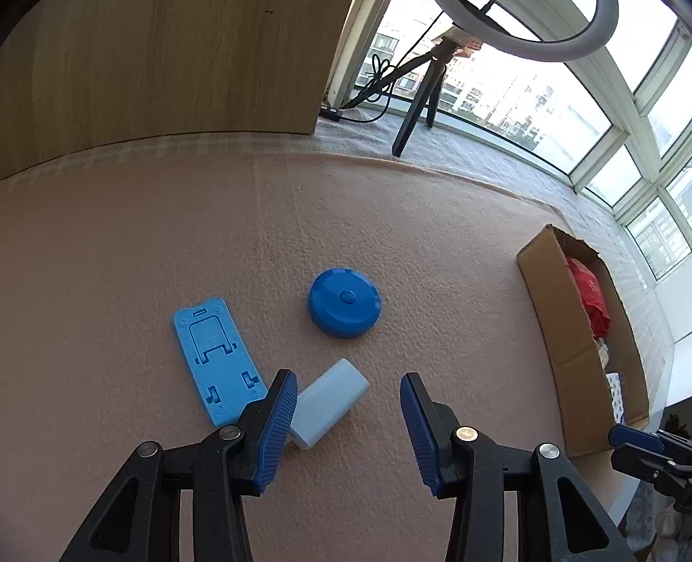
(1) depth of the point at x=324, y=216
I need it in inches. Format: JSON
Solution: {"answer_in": 9.9}
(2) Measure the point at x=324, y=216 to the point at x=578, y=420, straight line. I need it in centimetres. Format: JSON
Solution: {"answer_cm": 31.7}
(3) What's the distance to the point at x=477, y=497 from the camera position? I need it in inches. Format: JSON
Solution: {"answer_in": 1.9}
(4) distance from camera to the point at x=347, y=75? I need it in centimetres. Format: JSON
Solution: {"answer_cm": 35.3}
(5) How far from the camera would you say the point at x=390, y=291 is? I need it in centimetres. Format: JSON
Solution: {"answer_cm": 22.7}
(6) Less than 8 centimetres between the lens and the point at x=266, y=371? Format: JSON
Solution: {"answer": false}
